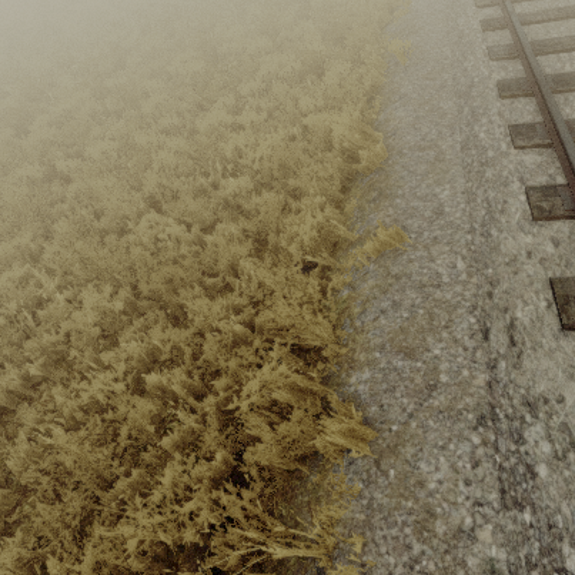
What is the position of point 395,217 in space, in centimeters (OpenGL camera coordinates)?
(121, 79, -490)

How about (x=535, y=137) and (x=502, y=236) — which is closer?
(x=502, y=236)

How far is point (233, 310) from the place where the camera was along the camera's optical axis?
511 centimetres

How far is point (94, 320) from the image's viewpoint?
203 inches

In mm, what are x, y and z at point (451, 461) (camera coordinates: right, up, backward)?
(1115, -1145, -3195)

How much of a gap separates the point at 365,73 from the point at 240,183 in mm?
3483

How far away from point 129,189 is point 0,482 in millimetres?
4242

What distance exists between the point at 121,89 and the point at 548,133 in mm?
8169

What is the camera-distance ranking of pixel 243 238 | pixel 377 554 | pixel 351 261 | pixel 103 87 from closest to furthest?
pixel 377 554 → pixel 351 261 → pixel 243 238 → pixel 103 87

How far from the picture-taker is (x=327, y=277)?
5.18 metres

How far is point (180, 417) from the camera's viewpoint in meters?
4.30

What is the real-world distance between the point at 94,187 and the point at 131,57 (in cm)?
598

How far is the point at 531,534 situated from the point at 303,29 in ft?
35.9

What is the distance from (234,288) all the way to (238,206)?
173cm

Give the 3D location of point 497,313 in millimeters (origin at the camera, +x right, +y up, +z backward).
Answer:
(1741, -198, -3719)

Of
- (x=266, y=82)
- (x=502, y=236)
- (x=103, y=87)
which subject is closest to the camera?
(x=502, y=236)

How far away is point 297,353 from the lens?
472cm

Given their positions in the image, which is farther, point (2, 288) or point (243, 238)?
point (2, 288)

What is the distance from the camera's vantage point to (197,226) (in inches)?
240

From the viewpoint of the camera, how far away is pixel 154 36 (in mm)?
11810

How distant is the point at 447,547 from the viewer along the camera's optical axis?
291 centimetres

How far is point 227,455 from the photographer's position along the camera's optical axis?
4013mm

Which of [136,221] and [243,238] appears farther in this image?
[136,221]
